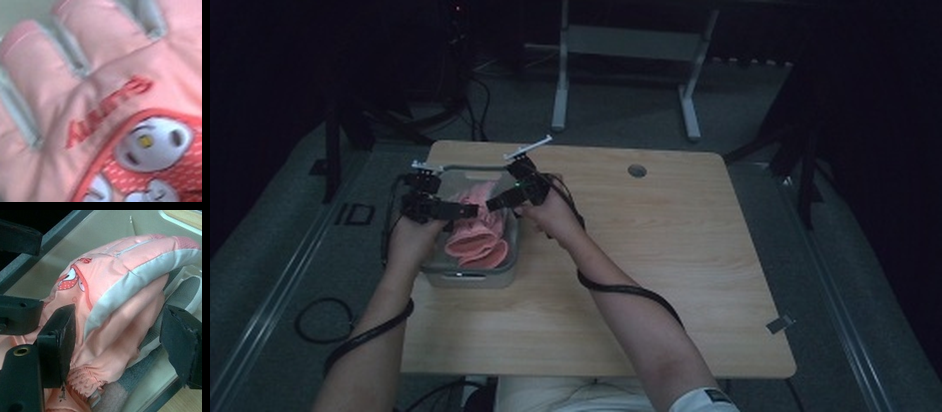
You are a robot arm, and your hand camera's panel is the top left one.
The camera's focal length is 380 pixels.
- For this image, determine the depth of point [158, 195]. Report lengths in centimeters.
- about 11.3 centimeters
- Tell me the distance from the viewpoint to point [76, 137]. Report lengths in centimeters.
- about 11.2 centimeters
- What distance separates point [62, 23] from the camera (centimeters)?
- about 14.5 centimeters
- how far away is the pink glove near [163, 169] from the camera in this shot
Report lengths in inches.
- about 4.4 inches
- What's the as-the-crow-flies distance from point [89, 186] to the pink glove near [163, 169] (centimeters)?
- about 2.3 centimeters
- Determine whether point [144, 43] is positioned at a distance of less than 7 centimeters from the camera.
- no
